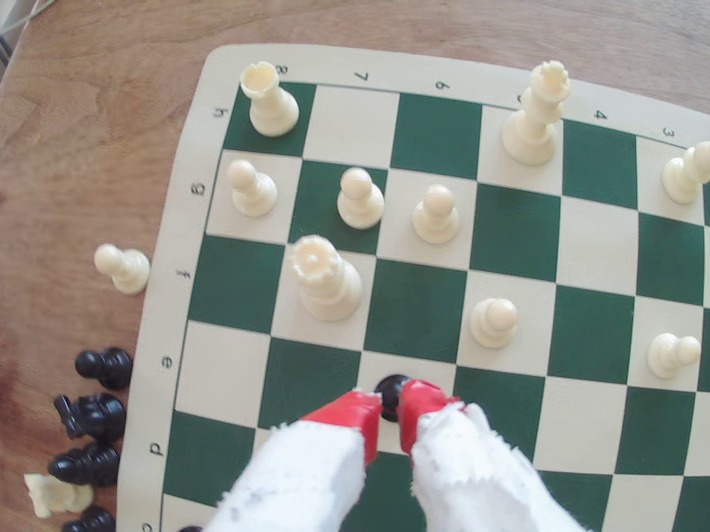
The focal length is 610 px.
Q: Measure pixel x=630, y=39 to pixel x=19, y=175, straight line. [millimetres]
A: about 323 millimetres
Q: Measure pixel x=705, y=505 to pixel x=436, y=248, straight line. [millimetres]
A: about 173 millimetres
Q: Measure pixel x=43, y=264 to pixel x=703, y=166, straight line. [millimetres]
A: about 302 millimetres
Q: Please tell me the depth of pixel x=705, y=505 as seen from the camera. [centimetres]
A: about 20.7 centimetres
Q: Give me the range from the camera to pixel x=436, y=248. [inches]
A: about 9.6 inches
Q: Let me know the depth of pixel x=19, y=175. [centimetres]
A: about 27.2 centimetres
